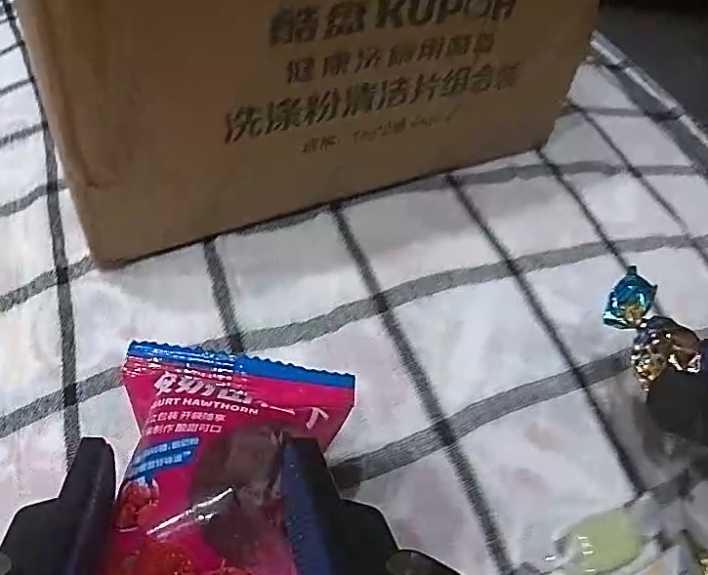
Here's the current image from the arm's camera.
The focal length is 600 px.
Comparing how far pixel (x=56, y=392) and pixel (x=71, y=57) are from the camera, the nearer is pixel (x=71, y=57).
Of pixel (x=221, y=514) and pixel (x=67, y=379), the lower depth value goes to pixel (x=221, y=514).
Measured from the camera, pixel (x=419, y=161) sits behind pixel (x=377, y=542) by 7 inches.
